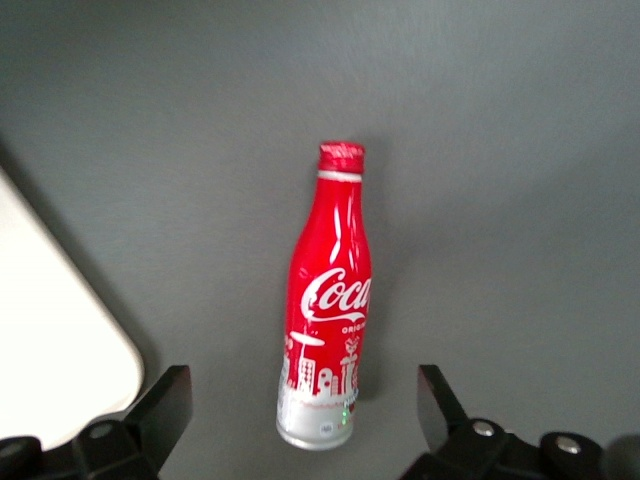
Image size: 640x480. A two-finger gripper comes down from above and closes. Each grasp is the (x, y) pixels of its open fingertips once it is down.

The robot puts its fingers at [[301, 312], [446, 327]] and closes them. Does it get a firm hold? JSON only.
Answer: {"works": false, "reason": "finger_hits_object"}

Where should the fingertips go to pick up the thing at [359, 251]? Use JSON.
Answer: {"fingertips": [[271, 285], [385, 297]]}

